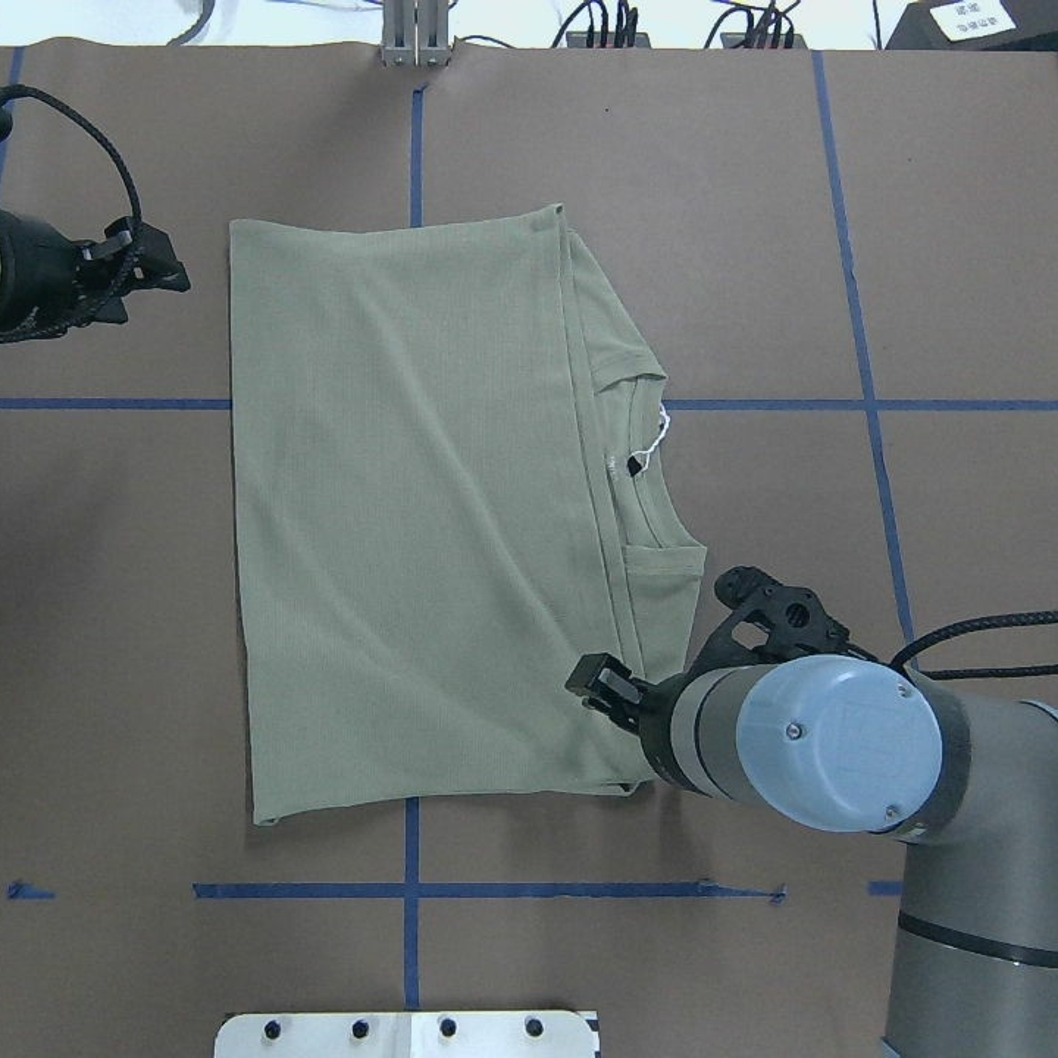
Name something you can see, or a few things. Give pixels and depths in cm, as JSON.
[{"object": "aluminium frame post", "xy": [413, 33], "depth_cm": 99.1}]
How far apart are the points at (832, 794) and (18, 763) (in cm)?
60.7
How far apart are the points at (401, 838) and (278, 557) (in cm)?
24.2
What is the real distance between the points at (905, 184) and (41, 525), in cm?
85.4
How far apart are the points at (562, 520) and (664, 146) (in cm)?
41.1
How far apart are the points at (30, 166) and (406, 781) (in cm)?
68.0
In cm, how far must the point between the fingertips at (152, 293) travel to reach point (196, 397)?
14.0
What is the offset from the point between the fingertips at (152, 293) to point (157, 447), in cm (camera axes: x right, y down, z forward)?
-2.7, 10.7, 11.3
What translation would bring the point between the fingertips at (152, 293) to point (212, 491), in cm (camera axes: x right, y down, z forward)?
2.5, 14.6, 9.3
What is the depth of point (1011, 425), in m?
0.90
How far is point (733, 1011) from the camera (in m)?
0.73
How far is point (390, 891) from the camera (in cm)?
75.8
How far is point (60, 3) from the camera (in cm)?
119.6
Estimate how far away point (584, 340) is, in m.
0.92
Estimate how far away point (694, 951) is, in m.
0.74
